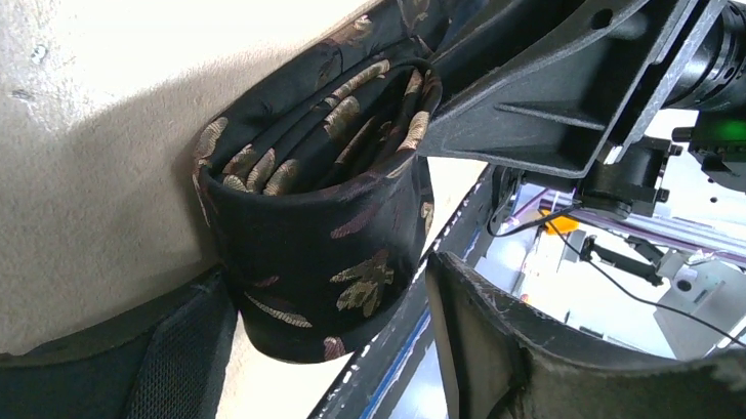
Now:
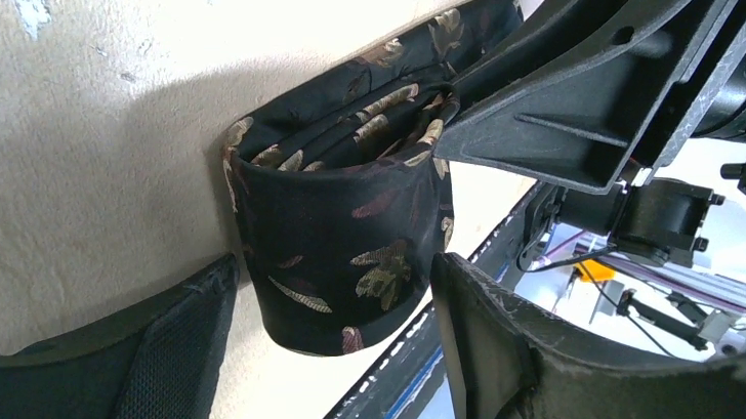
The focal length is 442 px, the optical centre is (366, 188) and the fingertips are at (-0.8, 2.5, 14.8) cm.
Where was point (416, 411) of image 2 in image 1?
[401, 388]
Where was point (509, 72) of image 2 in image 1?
[482, 54]
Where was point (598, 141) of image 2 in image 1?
[577, 126]
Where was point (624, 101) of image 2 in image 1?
[600, 84]
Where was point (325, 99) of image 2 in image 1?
[297, 87]
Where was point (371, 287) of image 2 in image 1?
[352, 299]
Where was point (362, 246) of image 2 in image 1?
[342, 262]
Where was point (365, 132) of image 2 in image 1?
[335, 119]
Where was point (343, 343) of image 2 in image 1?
[325, 352]
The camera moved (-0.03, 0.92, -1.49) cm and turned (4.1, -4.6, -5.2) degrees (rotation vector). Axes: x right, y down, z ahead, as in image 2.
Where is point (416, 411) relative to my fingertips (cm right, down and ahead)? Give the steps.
Match in image 1: (401, 388)
Lens distortion: small
With the camera's turn undone = (401, 388) rotated by (-4.1, 4.6, 5.2) degrees = (418, 433)
Parallax in y = 433 - 411 = 22 px
Pixels from centre = 433 - 188 = 245 px
Depth = (focal length × move down - pixels from centre × move ahead) / parallax = (442 × 0.92 - 245 × (-1.49)) / 22 = (406.64 - (-365.05)) / 22 = 771.69 / 22 = 35.1 cm
Right of the camera = (x - centre x) × depth / focal length = (416 - 366) × 35.1 / 442 = 4.0 cm
Down from the camera = (y - centre y) × depth / focal length = (411 - 188) × 35.1 / 442 = 17.7 cm
Offset = (right, down, depth) - fingertips = (4.0, 17.7, 35.1) - (-0.8, 2.5, 14.8) = (4.8, 15.2, 20.3) cm
Would the fingertips close on that exact spot? no
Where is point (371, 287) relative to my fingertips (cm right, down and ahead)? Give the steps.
Match in image 1: (352, 299)
Lens distortion: small
With the camera's turn undone = (352, 299) rotated by (-4.1, 4.6, 5.2) degrees = (376, 333)
Parallax in y = 333 - 287 = 46 px
Pixels from centre = 333 - 188 = 145 px
Depth = (focal length × move down - pixels from centre × move ahead) / parallax = (442 × 0.92 - 145 × (-1.49)) / 46 = (406.64 - (-216.05)) / 46 = 622.69 / 46 = 13.5 cm
Right of the camera = (x - centre x) × depth / focal length = (371 - 366) × 13.5 / 442 = 0.2 cm
Down from the camera = (y - centre y) × depth / focal length = (287 - 188) × 13.5 / 442 = 3.0 cm
Offset = (right, down, depth) - fingertips = (0.2, 3.0, 13.5) - (-0.8, 2.5, 14.8) = (1.0, 0.5, -1.3) cm
Would the fingertips close on that exact spot? yes
